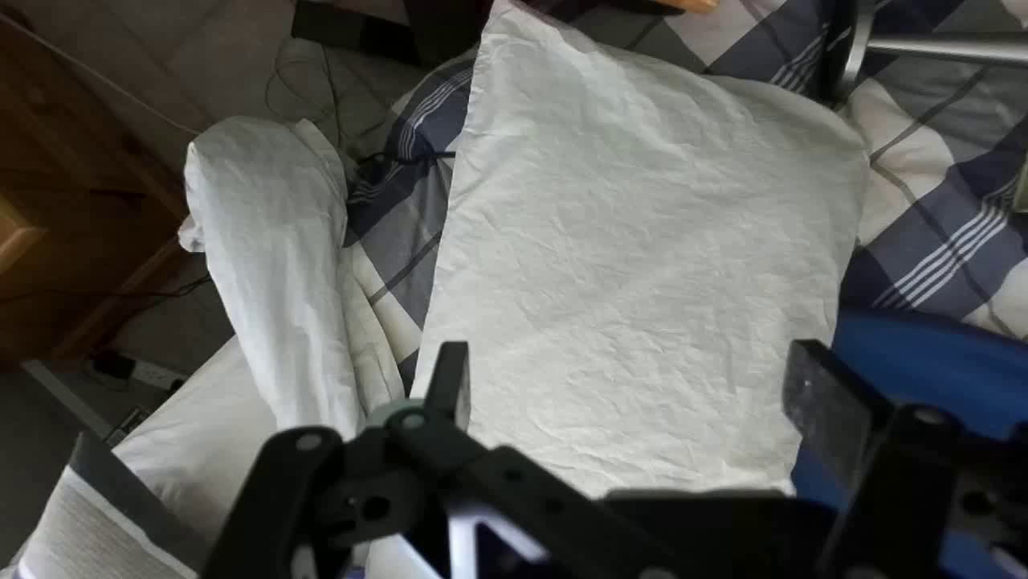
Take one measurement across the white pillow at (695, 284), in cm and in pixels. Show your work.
True span ≈ 40.7 cm
Edges: (448, 220), (834, 320)
Span in the image = √((834 − 448)² + (320 − 220)²) = 399 px
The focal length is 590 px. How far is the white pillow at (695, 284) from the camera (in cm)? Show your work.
Depth = focal length × true span / span in the image = 590 × 40.7 / 399 = 60.2 cm
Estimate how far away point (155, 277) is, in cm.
127.8
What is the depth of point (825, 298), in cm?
59.4
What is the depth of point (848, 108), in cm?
70.2
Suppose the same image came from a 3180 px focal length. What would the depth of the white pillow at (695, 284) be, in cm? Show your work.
Depth = focal length × true span / span in the image = 3180 × 40.7 / 399 = 324.4 cm
